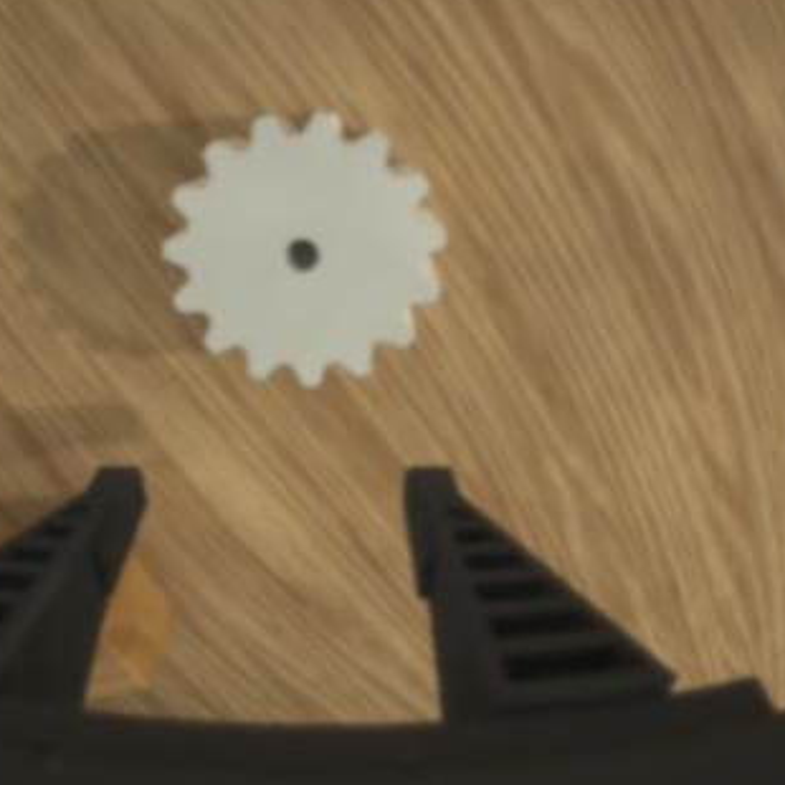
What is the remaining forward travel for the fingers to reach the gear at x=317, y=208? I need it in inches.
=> Roughly 0.6 in.
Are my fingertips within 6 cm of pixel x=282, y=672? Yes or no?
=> No.
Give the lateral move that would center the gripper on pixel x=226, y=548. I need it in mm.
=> Left by 17 mm.
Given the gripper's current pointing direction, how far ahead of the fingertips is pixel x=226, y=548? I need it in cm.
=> Roughly 3.7 cm.
